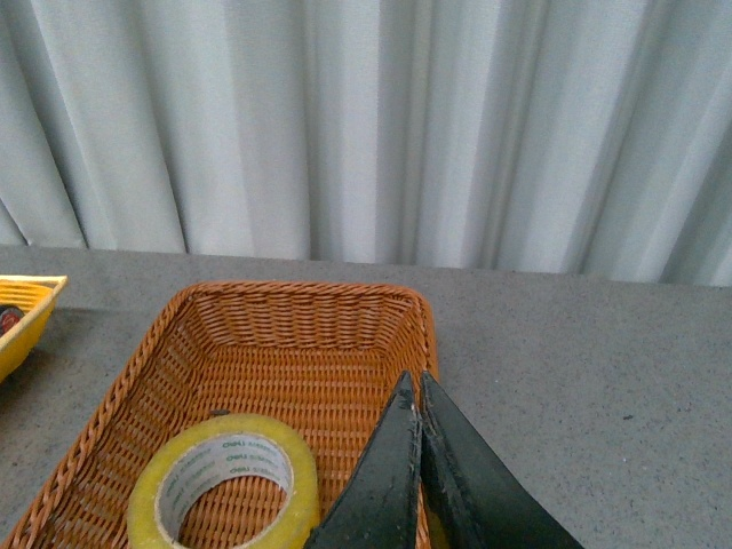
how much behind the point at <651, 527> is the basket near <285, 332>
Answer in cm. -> Along the optical axis, the basket near <285, 332> is offset behind the point at <651, 527> by 13.3 cm.
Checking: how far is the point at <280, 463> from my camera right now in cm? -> Seen from the camera, the point at <280, 463> lies at a depth of 30.1 cm.
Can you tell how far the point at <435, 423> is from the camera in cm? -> Seen from the camera, the point at <435, 423> lies at a depth of 8.0 cm.
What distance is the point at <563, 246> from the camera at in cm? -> The estimated depth of the point at <563, 246> from the camera is 59.0 cm.
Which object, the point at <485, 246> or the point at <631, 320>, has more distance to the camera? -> Between the point at <485, 246> and the point at <631, 320>, the object deeper in the scene is the point at <485, 246>.
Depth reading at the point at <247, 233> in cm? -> From the look of it, the point at <247, 233> is 60.3 cm from the camera.
